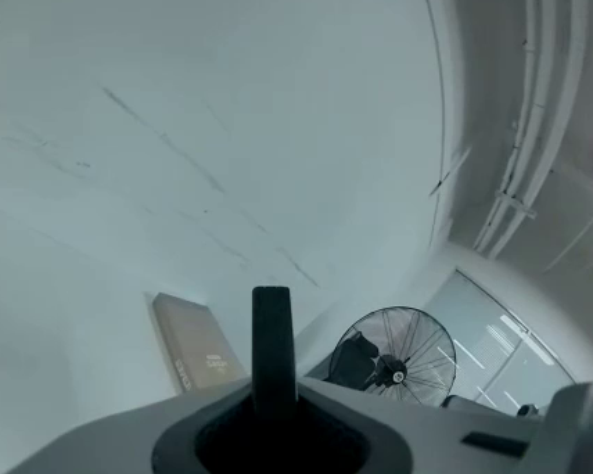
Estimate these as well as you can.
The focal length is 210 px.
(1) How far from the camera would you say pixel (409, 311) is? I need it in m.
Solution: Roughly 1.128 metres.
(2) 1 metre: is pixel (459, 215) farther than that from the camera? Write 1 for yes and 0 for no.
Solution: 1
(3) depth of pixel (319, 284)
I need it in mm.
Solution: Roughly 1035 millimetres.
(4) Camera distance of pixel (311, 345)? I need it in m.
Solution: Roughly 1.462 metres.
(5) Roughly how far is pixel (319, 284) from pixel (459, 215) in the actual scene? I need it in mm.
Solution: Roughly 2387 millimetres.
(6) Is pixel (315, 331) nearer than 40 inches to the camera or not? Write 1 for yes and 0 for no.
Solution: 0
